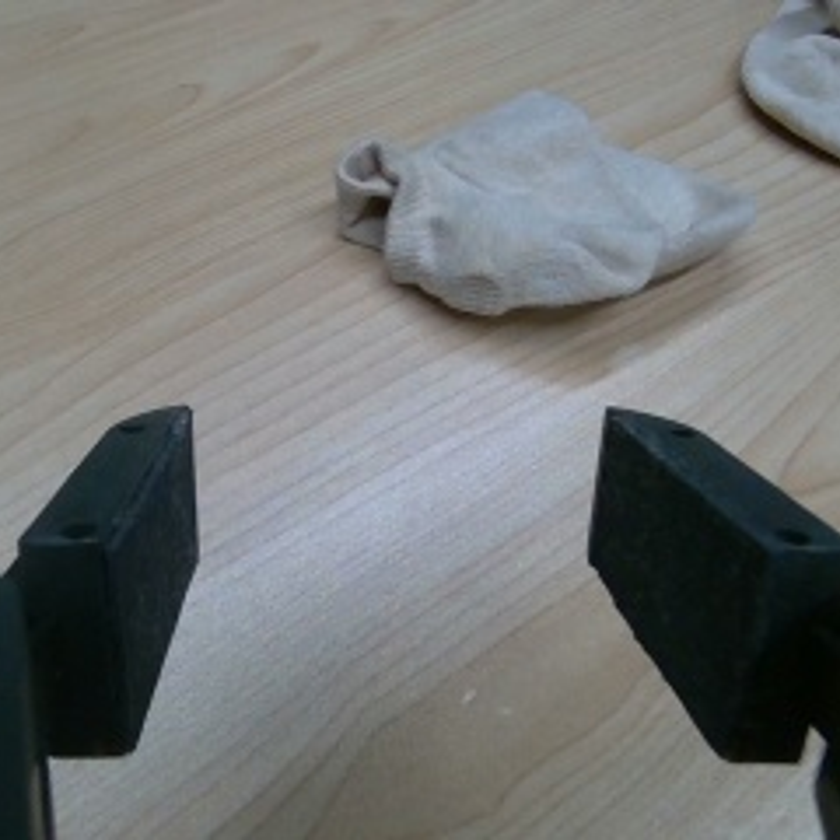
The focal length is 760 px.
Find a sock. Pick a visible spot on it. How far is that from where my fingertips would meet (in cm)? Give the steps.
Where the fingertips would meet: pixel (387, 471), depth ≈ 11.4 cm
Sock: pixel (519, 218), depth ≈ 19.6 cm
Ahead = object depth − fingertip depth = 19.6 − 11.4 = 8.2 cm
Right of the fingertips ≈ 4.1 cm
Down from the fingertips ≈ -6.0 cm
Distance = √(ahead² + right² + down²) = √(8.2² + 4.1² + (-6.0)²) = 11.0 cm
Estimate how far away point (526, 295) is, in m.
0.188
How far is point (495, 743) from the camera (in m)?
0.140
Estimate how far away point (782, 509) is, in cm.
7.4
